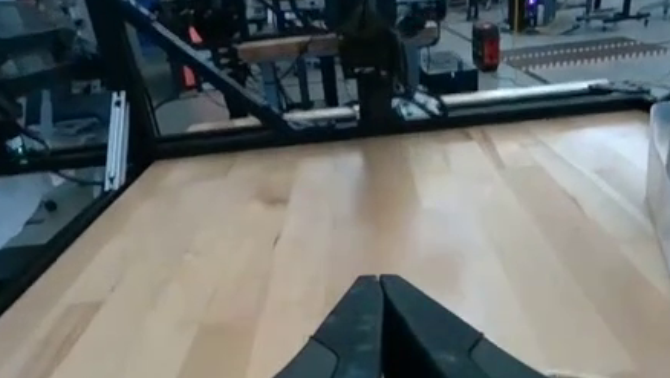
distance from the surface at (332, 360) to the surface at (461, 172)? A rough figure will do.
21 inches.

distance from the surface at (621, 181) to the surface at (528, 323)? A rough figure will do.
10 inches.

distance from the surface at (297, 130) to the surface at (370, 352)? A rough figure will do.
27 inches.

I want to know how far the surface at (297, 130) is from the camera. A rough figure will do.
29 inches.

